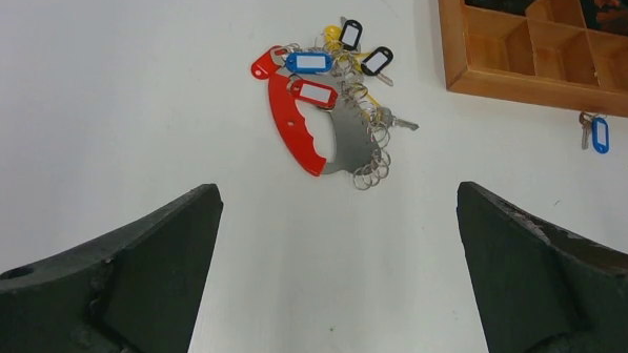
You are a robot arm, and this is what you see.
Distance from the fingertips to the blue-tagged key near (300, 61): 30.3 cm.
